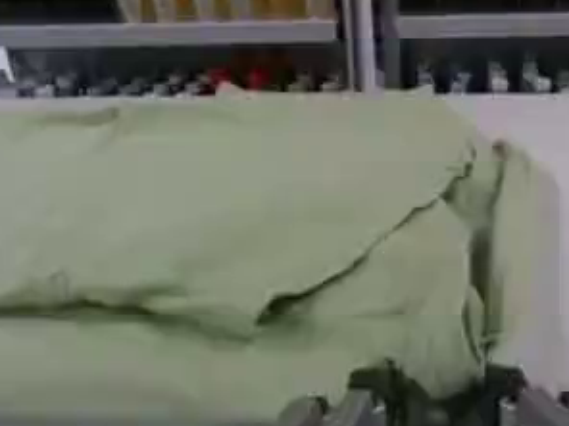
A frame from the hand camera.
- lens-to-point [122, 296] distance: 30 cm
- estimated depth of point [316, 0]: 123 cm
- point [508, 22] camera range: 112 cm
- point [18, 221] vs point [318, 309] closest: point [318, 309]
